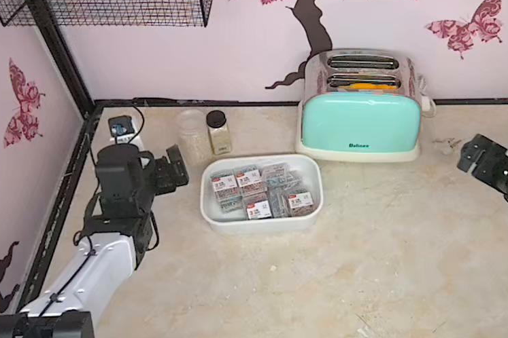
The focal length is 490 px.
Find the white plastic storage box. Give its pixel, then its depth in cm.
(256, 193), 101.4 cm
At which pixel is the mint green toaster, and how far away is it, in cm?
(362, 104), 99.5 cm
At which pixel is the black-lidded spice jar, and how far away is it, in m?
(219, 143), 1.098 m
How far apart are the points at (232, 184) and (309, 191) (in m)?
0.160
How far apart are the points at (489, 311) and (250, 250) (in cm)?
46.1
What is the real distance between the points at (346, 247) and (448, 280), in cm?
20.2
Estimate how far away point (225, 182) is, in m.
1.022
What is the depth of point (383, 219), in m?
1.021
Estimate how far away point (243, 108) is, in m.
1.246
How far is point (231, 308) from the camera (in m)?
0.908
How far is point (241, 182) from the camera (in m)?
1.021
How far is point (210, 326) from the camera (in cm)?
89.9
